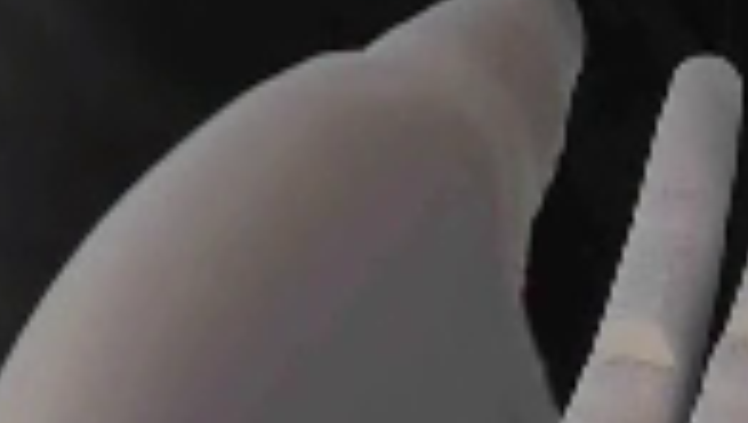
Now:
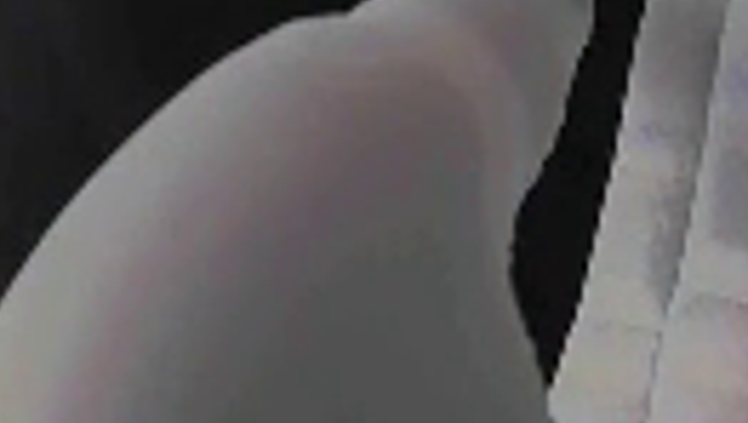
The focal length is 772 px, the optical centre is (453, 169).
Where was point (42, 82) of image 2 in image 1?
[47, 83]
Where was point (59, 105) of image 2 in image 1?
[67, 101]
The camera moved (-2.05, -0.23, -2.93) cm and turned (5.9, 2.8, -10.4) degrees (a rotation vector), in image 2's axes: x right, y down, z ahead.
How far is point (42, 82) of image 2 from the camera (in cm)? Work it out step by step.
In image 1: (47, 83)
Lens distortion: too large to triangulate
Depth by eye ≈ 112.7 cm
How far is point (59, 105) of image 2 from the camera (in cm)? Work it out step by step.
In image 1: (67, 101)
Lens distortion: too large to triangulate
Depth by eye ≈ 109.4 cm
